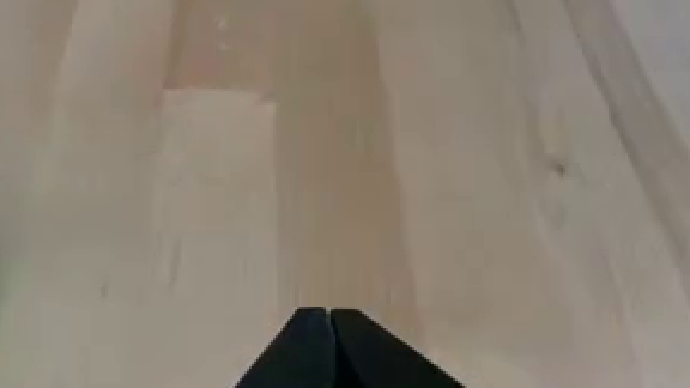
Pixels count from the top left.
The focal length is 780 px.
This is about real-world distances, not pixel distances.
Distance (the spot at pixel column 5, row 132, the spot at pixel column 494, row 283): 198 millimeters.
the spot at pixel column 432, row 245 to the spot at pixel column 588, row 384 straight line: 68 millimeters.
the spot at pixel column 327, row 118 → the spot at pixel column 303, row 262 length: 75 millimeters.
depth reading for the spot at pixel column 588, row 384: 257 millimeters.
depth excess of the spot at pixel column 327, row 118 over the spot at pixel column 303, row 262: 50 millimeters.
